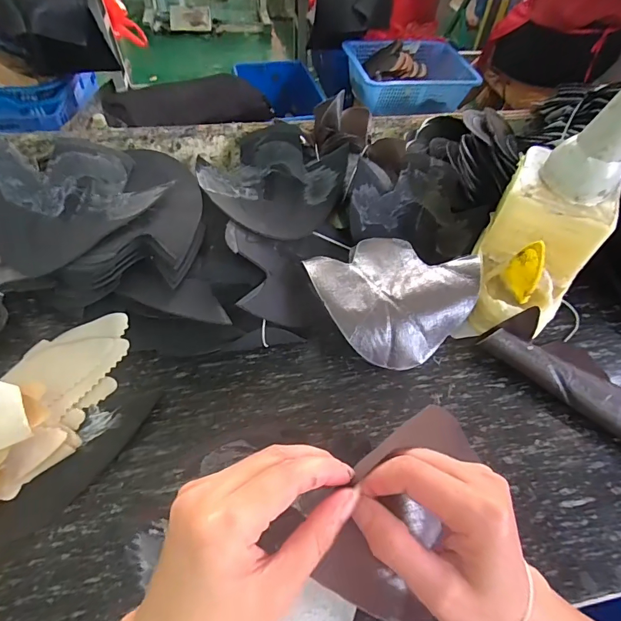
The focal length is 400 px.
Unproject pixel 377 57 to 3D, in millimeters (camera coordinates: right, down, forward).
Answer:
(207, -776, 1226)

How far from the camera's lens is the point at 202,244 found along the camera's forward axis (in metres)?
0.422

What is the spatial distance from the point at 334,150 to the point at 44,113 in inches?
58.01

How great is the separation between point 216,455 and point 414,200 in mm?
358

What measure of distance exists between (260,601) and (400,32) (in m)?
1.692

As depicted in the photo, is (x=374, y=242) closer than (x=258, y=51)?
Yes

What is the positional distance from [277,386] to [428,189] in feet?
0.991

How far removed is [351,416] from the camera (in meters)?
0.384

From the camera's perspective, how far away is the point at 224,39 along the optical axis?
7.880ft

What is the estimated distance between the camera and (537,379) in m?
0.398

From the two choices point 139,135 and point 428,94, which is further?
point 428,94

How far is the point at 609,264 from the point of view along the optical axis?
466 millimetres

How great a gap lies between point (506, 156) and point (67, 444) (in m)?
0.561

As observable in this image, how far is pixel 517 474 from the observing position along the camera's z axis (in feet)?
1.160

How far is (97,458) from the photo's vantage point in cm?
34.3

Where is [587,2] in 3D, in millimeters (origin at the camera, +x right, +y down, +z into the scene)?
(773, -860, 1115)

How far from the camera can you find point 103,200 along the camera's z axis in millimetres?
439

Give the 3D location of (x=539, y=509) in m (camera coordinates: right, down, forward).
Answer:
(0.194, 0.168, 0.337)

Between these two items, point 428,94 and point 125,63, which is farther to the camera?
point 125,63

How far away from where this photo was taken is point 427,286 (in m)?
0.413

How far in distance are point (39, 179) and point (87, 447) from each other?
29.6 centimetres

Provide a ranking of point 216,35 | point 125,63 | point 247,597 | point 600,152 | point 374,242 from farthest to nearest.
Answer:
point 216,35
point 125,63
point 374,242
point 600,152
point 247,597

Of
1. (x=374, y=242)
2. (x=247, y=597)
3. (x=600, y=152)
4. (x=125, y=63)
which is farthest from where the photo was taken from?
(x=125, y=63)
